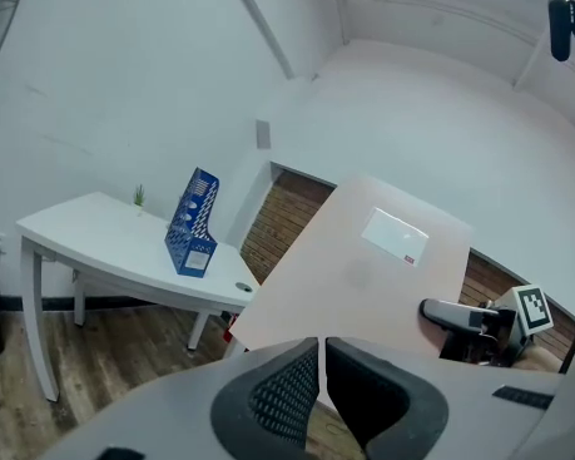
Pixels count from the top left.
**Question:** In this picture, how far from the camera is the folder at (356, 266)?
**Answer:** 8.9 in

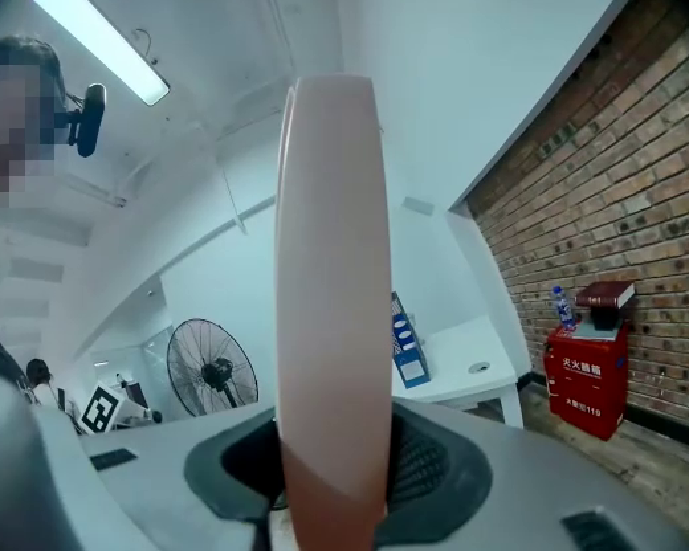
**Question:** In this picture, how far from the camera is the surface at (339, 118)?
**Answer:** 3.5 in

